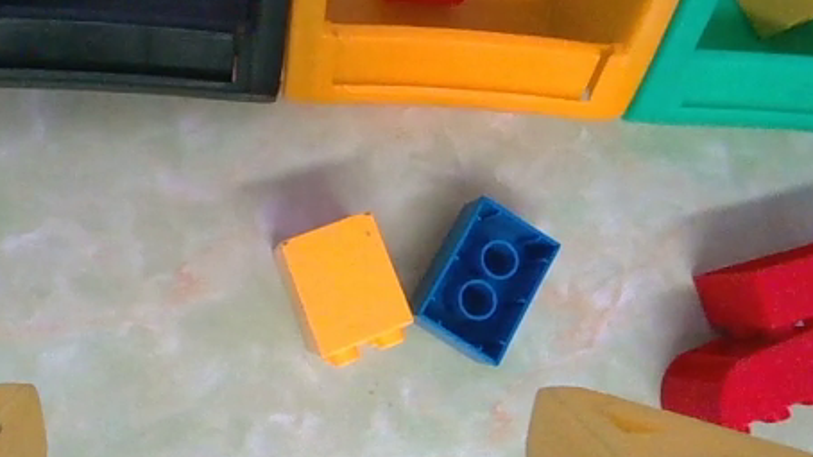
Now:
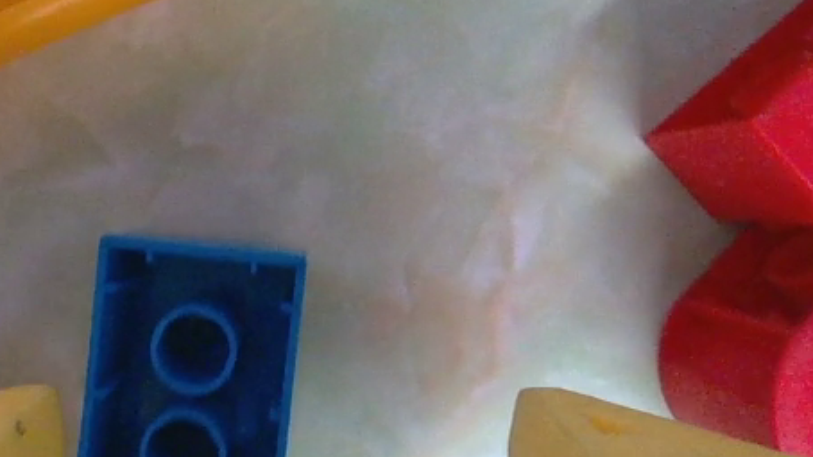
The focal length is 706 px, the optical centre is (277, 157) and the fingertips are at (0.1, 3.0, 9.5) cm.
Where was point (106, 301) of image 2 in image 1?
[474, 223]
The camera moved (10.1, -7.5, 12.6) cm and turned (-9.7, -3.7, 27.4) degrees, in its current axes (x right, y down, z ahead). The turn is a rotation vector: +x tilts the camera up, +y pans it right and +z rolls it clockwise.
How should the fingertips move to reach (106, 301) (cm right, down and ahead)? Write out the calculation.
Same point in image 1: (474, 223)
Lens distortion: small
Without the rotation = (474, 223) rotated by (9.7, 3.7, -27.4) degrees = (505, -4)
Shift in x = 505 - 106 = 399 px
Pixels from centre = 505 - 277 = 228 px
Depth = (focal length · move right - pixels from centre · move ahead) / shift = (706 · 10.1 - 228 · 12.6) / 399 = (7130.6 - 2872.8) / 399 = 4257.8 / 399 = 10.7 cm
Right of the camera = (x - centre x) · depth / focal length = (106 - 277) · 10.7 / 706 = -2.6 cm
Down from the camera = (y - centre y) · depth / focal length = (301 - 157) · 10.7 / 706 = 2.2 cm
From the fingertips = (right, down, depth) - fingertips = (-2.6, 2.2, 10.7) - (0.1, 3.0, 9.5) = (-2.7, -0.8, 1.2) cm
Between the fingers? maybe
